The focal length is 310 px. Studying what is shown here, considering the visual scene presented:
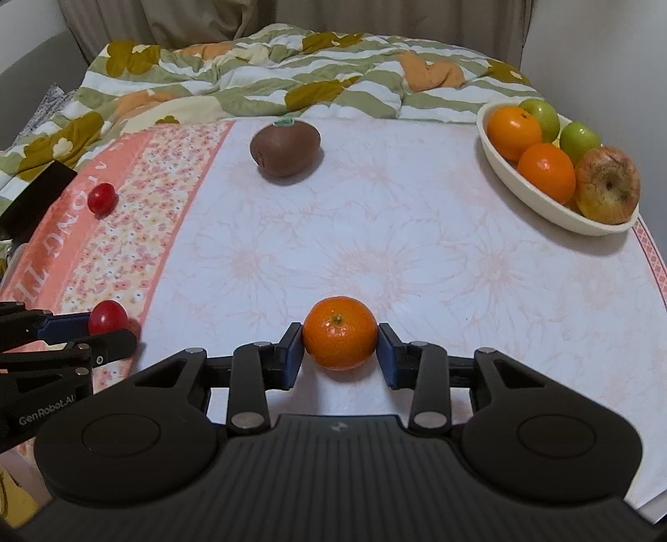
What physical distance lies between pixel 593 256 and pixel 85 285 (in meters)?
0.449

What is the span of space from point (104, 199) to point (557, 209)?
40.2cm

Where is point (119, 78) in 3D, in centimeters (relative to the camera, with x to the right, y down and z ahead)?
(-75.0, -61.2, 73.9)

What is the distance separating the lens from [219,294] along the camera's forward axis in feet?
0.656

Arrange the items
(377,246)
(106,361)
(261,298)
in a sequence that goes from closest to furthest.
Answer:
(106,361) < (261,298) < (377,246)

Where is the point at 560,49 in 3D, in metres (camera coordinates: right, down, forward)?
(0.803, -0.748, 0.709)

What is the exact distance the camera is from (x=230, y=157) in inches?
11.15

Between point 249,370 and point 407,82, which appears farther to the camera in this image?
point 407,82

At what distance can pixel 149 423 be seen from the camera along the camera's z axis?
0.049 m

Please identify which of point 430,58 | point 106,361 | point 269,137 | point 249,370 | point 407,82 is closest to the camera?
point 249,370

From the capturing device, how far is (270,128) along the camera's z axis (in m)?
0.243

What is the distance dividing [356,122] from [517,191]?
0.587ft

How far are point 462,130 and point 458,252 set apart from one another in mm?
172

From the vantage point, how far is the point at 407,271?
207 millimetres

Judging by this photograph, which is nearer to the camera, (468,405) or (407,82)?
(468,405)

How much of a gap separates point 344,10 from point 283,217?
4.341 ft

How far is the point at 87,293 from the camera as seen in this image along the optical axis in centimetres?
19.9

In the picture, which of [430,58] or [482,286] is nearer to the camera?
[482,286]

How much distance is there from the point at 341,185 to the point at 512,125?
17.1cm

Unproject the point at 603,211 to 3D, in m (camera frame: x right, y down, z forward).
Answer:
(0.229, -0.039, 0.192)

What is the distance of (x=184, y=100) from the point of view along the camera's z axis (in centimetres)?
66.0

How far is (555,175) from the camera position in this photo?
0.205 metres

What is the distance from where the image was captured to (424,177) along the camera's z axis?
260 mm
